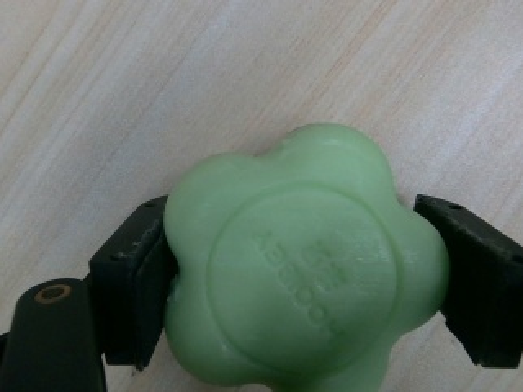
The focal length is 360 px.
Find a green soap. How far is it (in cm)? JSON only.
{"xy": [312, 275], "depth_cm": 6.3}
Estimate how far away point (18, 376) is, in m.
0.049
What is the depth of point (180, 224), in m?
0.067
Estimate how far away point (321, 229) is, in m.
0.064
